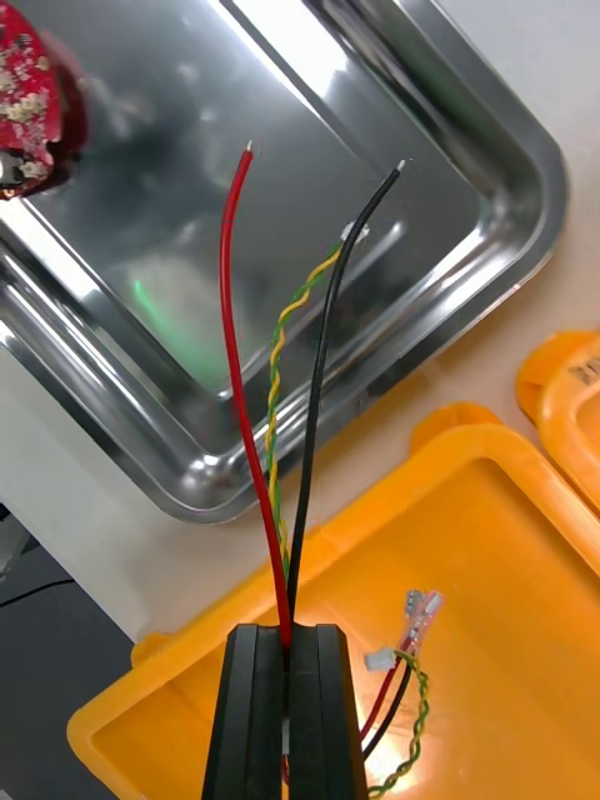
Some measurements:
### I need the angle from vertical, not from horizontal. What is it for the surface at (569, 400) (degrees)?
89 deg

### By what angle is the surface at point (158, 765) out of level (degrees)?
84 deg

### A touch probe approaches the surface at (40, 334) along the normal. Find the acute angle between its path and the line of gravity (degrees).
63 deg

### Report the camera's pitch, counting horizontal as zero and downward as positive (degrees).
72 deg

